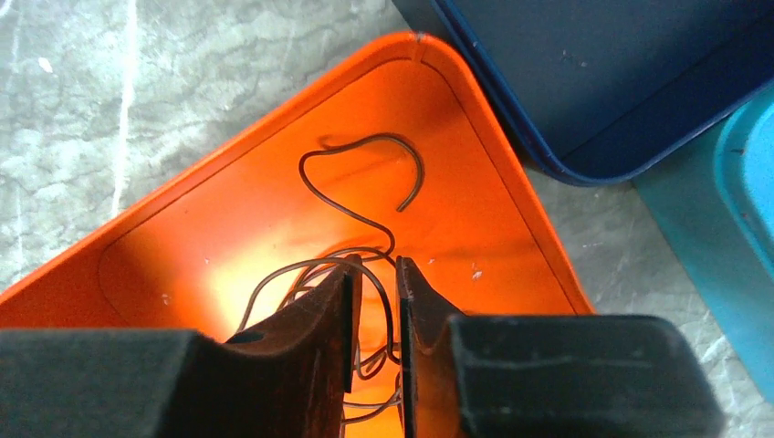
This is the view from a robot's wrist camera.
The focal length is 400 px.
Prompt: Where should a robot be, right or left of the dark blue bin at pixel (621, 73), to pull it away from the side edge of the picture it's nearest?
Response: left

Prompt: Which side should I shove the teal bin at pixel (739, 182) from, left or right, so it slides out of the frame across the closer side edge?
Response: left

